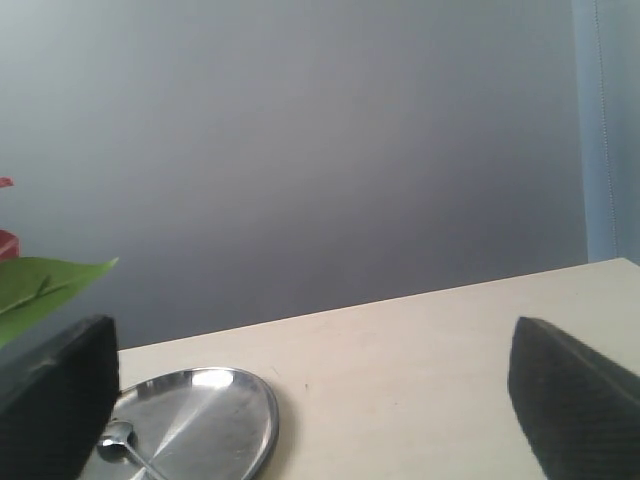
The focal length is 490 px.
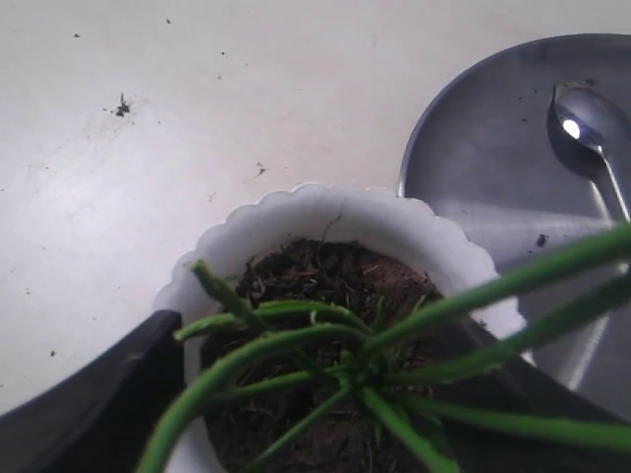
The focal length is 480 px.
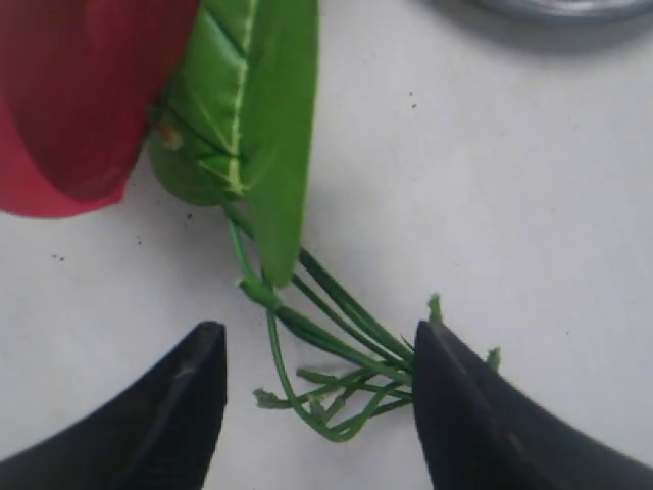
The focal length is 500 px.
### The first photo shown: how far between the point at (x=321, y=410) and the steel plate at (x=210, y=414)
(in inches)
4.8 inches.

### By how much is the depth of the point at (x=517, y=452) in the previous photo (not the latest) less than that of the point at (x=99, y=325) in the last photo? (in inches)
4.8 inches.

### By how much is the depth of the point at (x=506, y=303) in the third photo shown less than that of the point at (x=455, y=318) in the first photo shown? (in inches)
14.4 inches.

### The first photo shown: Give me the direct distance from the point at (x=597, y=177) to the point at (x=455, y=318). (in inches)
19.9 inches.

